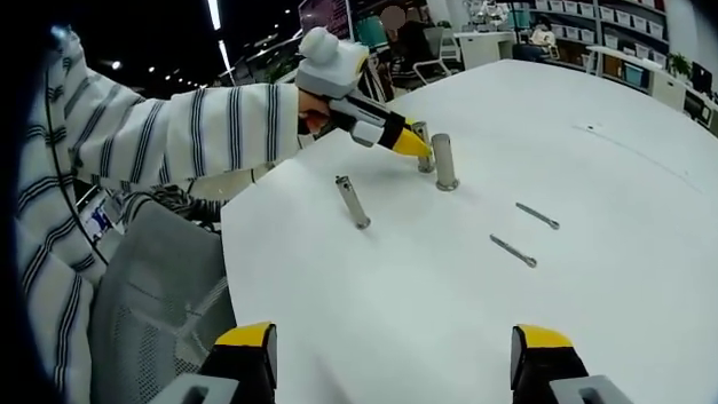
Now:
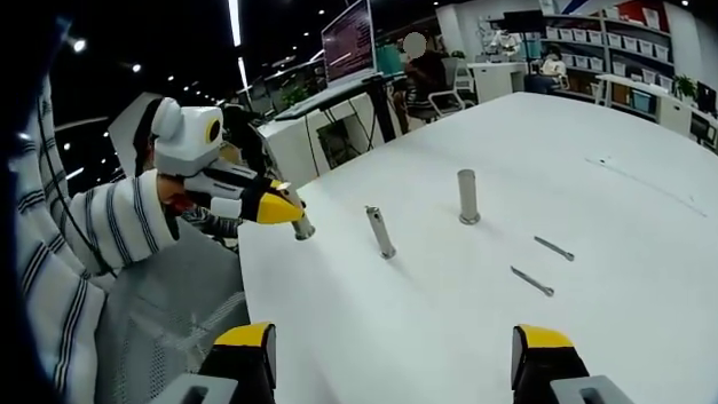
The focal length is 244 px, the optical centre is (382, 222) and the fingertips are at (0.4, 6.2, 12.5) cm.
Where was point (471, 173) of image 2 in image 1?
[446, 137]
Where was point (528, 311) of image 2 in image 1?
[510, 285]
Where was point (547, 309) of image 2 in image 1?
[531, 283]
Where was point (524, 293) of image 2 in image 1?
[504, 263]
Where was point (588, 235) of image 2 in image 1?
[573, 203]
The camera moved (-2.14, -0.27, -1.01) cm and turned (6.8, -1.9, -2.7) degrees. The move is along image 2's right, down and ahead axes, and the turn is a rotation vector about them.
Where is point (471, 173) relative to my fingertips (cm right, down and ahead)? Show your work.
Match in image 1: (446, 137)
Lens distortion: too large to triangulate
Depth by eye ≈ 25.3 cm
Right of the camera ≈ 9.7 cm
Down from the camera ≈ -5.4 cm
From the fingertips = (right, down, depth) - fingertips = (9.7, -5.4, 25.3) - (0.4, 6.2, 12.5) = (9.3, -11.6, 12.8) cm
Between the fingers? no
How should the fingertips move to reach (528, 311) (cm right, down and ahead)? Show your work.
Match in image 1: (510, 285)
Lens distortion: too large to triangulate
Depth by eye ≈ 17.2 cm
Right of the camera ≈ 12.5 cm
Down from the camera ≈ 7.7 cm
From the fingertips = (right, down, depth) - fingertips = (12.5, 7.7, 17.2) - (0.4, 6.2, 12.5) = (12.1, 1.5, 4.7) cm
Between the fingers? no
